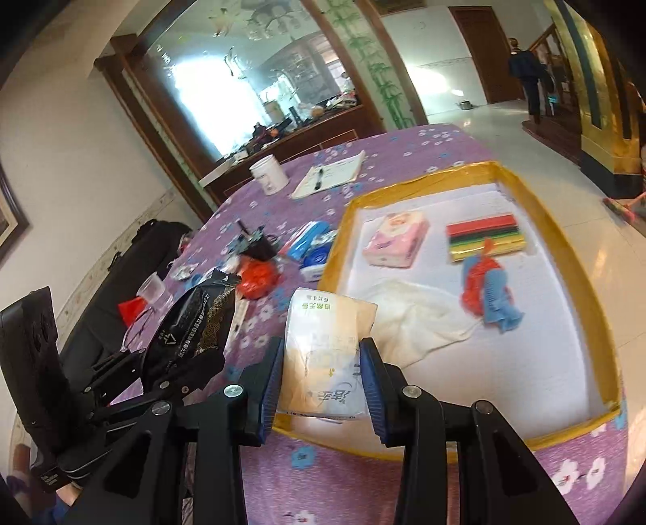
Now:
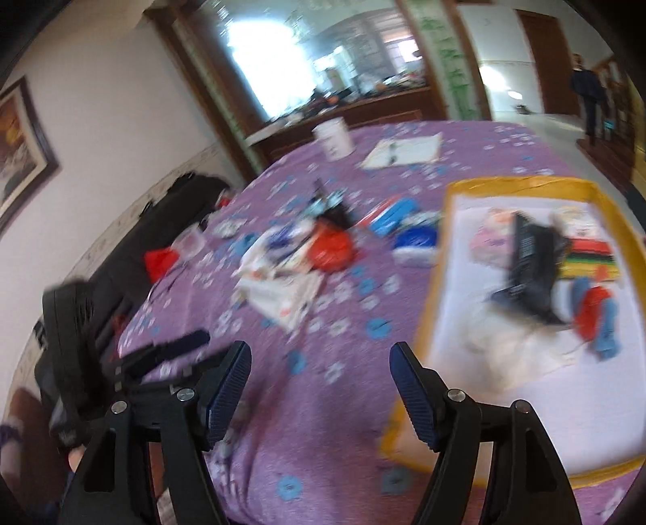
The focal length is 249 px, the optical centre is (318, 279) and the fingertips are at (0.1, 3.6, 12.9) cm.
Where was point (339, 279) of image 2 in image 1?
[264, 302]
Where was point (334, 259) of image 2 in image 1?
[256, 286]
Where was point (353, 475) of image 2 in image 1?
[268, 453]
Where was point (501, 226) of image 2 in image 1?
[392, 228]
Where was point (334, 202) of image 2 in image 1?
[257, 237]
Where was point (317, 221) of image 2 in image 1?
[242, 256]
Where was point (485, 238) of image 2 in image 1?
[375, 243]
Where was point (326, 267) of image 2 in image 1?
[251, 293]
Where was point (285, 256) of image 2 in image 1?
[221, 290]
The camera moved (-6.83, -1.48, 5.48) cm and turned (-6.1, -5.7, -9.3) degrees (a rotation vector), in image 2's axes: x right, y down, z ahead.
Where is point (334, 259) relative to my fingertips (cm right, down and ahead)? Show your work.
In image 1: (256, 286)
Lens distortion: small
Corrected for the turn = (256, 286) rotated by (6.1, 5.7, 9.3) degrees = (283, 252)
Disparity in x = 283 - 334 = -51 px
Pixels from centre = 283 - 318 = -35 px
Depth = (focal length · move right - pixels from centre · move ahead) / disparity = (249 · (-6.83) - (-35) · 5.48) / (-51) = (-1700.67 - (-191.8)) / (-51) = -1508.87 / (-51) = 29.6 cm
Right of the camera = (x - centre x) · depth / focal length = (334 - 318) · 29.6 / 249 = 1.9 cm
Down from the camera = (y - centre y) · depth / focal length = (259 - 279) · 29.6 / 249 = -2.4 cm
Offset = (right, down, depth) - fingertips = (1.9, -2.4, 29.6) - (0.1, 3.6, 12.9) = (1.8, -6.0, 16.7) cm
Between the fingers? no
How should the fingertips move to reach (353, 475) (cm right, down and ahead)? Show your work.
In image 1: (268, 453)
Lens distortion: too large to triangulate
Depth by eye ≈ 13.2 cm
Right of the camera ≈ 2.5 cm
Down from the camera ≈ 13.7 cm
Offset = (right, down, depth) - fingertips = (2.5, 13.7, 13.2) - (0.1, 3.6, 12.9) = (2.4, 10.1, 0.3) cm
Between the fingers? no
